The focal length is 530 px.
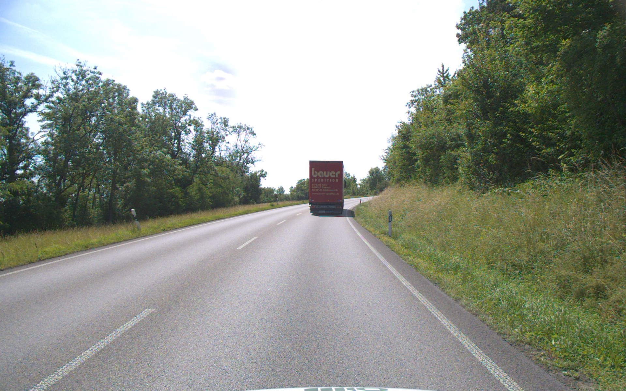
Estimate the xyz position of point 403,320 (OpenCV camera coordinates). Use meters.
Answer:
(1.06, 1.52, 6.52)

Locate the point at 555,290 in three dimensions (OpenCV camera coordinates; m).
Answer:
(3.77, 1.49, 8.36)

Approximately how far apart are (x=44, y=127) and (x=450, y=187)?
4350 cm

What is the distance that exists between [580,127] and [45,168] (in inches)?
1714

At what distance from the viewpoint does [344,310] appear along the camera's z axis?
7116mm

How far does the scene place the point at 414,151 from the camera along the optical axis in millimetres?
37606

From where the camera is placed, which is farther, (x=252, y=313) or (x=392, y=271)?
(x=392, y=271)

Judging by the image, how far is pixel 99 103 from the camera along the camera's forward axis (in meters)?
51.3

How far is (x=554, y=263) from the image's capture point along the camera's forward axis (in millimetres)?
9458

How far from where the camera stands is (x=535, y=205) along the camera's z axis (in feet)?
36.8

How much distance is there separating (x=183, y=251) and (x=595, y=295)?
10.3 meters

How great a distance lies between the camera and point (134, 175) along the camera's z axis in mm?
67994

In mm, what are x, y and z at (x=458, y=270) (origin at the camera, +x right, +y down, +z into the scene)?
(2859, 1514, 10679)

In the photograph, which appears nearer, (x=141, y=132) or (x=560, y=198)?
(x=560, y=198)

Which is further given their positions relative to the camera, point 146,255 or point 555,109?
point 555,109

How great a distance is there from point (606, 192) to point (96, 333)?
9.08 m

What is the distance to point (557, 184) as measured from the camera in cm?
1292

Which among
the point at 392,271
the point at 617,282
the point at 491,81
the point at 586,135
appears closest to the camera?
the point at 617,282

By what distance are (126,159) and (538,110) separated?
5245 centimetres

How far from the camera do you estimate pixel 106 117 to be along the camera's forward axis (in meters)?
48.0

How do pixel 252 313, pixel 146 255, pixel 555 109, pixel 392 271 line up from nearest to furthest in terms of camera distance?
1. pixel 252 313
2. pixel 392 271
3. pixel 146 255
4. pixel 555 109

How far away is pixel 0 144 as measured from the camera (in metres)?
38.6

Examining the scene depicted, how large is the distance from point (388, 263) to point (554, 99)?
704cm
